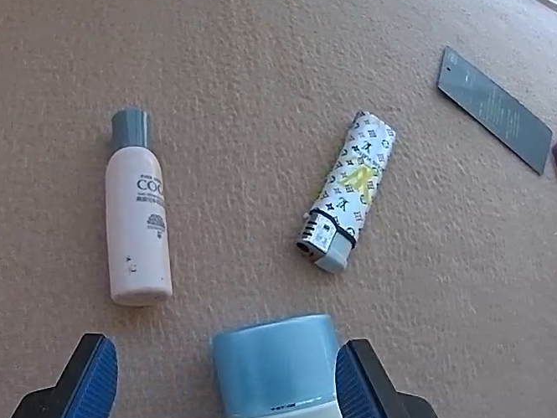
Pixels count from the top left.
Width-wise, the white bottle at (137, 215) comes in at 20 mm.
